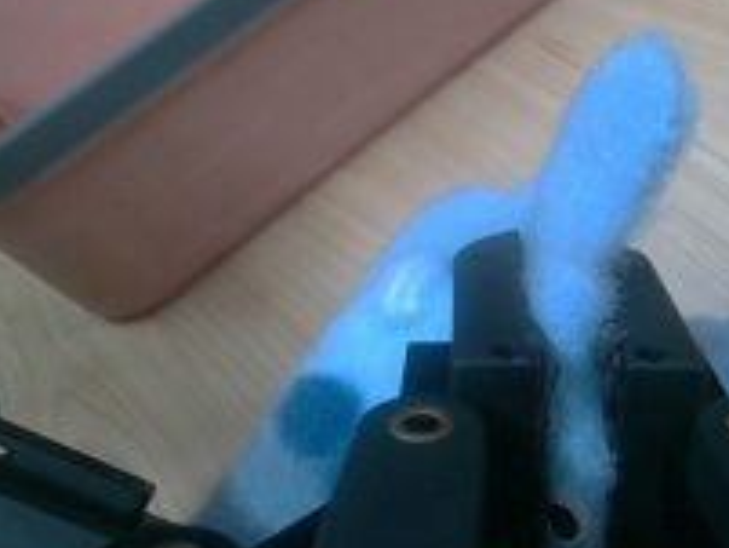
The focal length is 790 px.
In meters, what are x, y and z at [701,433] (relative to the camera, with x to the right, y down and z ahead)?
(0.030, 0.014, 0.067)

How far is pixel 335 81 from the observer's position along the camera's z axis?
281 mm

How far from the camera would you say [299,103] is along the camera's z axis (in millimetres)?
279

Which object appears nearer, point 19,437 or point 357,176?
point 19,437

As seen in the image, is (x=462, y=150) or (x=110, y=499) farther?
(x=462, y=150)

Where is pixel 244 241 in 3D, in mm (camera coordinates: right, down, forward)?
(-43, -12, 302)

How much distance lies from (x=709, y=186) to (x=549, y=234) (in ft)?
0.531

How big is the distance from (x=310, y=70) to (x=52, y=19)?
186mm

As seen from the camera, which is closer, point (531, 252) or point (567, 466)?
point (567, 466)

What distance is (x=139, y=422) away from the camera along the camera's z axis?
0.272m

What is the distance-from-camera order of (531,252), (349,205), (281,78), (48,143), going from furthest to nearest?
(349,205) → (281,78) → (48,143) → (531,252)

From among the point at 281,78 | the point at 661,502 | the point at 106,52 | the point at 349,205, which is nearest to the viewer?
the point at 661,502

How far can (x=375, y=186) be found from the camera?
29.4cm

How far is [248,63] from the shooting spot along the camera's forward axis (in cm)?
25.8

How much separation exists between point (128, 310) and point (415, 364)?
8.79 inches

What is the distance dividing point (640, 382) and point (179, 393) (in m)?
0.218

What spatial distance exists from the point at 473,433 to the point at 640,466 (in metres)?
0.020

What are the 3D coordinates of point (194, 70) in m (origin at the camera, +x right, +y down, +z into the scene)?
(-0.051, -0.062, 0.249)

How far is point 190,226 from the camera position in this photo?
0.284 m

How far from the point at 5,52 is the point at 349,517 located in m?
0.390

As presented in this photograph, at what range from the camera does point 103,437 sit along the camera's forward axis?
0.902ft

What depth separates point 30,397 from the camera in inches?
11.82

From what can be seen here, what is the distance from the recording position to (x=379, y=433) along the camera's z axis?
7.2 cm
